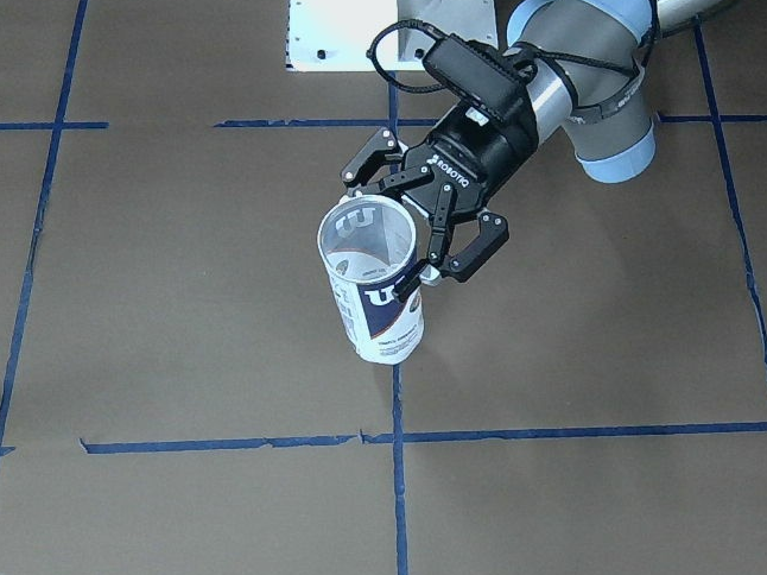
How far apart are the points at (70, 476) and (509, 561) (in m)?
0.438
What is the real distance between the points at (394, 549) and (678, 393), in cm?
33.7
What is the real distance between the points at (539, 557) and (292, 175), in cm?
51.5
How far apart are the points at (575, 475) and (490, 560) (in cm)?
12.2
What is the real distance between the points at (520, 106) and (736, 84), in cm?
50.8
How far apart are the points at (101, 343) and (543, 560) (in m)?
0.506
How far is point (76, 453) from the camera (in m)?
0.814
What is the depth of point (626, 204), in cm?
96.4
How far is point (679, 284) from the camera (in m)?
0.924
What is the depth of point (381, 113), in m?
1.005
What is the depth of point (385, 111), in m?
1.006
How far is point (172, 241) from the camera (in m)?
0.916
